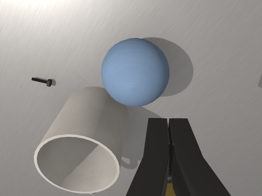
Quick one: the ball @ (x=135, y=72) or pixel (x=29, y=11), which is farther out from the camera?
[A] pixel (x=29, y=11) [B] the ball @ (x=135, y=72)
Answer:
[A]
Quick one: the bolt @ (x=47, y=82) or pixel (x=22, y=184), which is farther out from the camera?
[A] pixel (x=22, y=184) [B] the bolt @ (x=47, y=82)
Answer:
[A]
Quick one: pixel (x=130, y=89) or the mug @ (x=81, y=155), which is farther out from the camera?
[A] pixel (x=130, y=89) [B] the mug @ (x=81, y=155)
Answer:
[B]
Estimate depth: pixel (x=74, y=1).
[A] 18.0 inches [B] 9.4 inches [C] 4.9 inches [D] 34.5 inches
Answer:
[B]
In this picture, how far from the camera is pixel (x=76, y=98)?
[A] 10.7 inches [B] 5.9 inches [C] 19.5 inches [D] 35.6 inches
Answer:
[A]
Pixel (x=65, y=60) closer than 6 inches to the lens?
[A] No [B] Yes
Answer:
[A]
